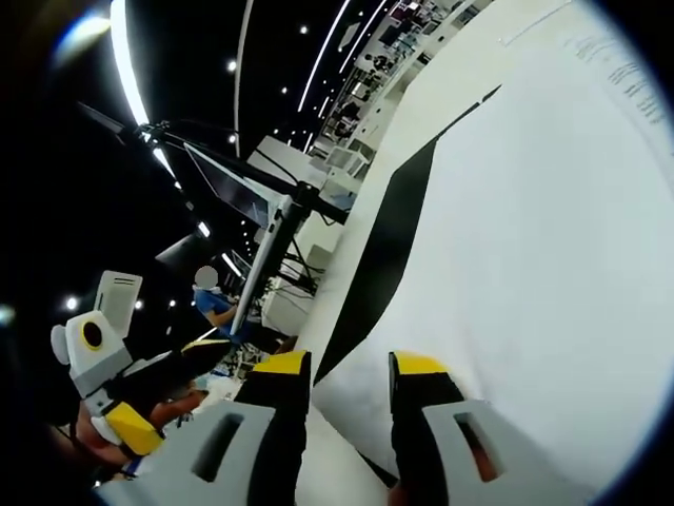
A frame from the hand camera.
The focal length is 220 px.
Work out which of the spot at pixel x=502, y=150 and the spot at pixel x=463, y=346 is closer to the camera. Reply in plain English.
For the spot at pixel x=502, y=150 versus the spot at pixel x=463, y=346, closer to the camera is the spot at pixel x=463, y=346.
Does the spot at pixel x=298, y=167 lie farther from the camera than the spot at pixel x=282, y=370?
yes
Can you measure the spot at pixel x=463, y=346 to the spot at pixel x=288, y=89? Give it in m. Round it. Reply in plain English.
Taking depth into account, the spot at pixel x=463, y=346 and the spot at pixel x=288, y=89 are 5.29 m apart.
Determine whether the spot at pixel x=489, y=292 is positioned farther from the camera than the spot at pixel x=288, y=89.
no
Where along the depth axis is the spot at pixel x=503, y=264, counting from the camera? Give it in m. Round it. Reply in plain English.
The spot at pixel x=503, y=264 appears at a camera distance of 0.08 m.
Distance of the spot at pixel x=489, y=292 relative to the spot at pixel x=282, y=370? Give it in m. Round it. Reply in plain English.
distance from the spot at pixel x=282, y=370 to the spot at pixel x=489, y=292 is roughly 0.10 m
